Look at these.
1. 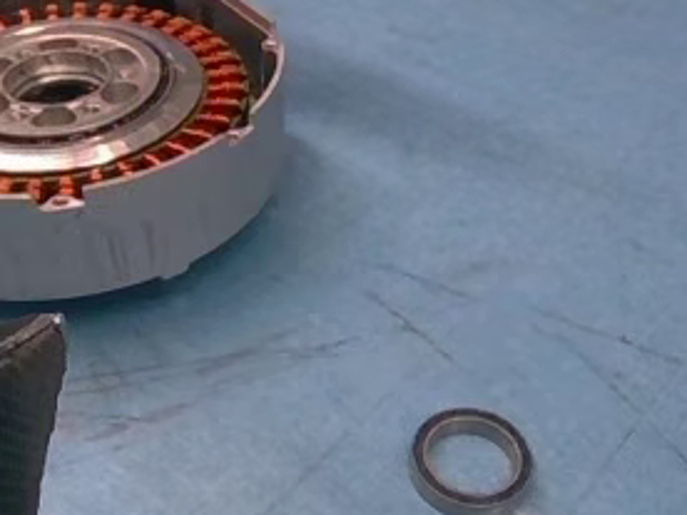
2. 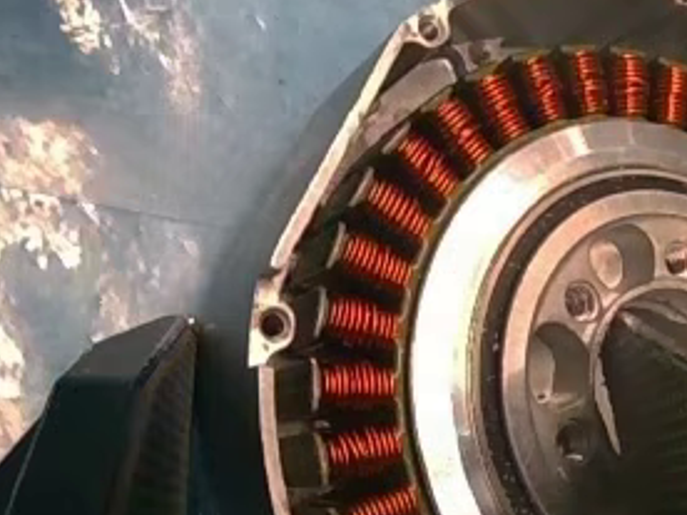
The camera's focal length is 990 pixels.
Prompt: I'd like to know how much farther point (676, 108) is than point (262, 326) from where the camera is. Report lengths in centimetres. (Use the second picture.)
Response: 2.4 centimeters

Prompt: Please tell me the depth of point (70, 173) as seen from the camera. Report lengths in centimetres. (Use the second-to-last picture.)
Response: 18.1 centimeters

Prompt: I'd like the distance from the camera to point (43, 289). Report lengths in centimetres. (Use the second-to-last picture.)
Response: 18.1 centimeters

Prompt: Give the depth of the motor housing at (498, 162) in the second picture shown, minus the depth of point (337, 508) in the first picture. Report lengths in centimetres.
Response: -5.0 centimeters

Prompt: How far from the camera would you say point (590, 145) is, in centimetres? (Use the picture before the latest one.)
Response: 24.2 centimeters

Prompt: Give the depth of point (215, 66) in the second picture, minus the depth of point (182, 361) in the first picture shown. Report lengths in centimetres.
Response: -5.9 centimeters

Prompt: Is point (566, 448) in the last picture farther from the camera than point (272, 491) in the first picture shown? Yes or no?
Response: no

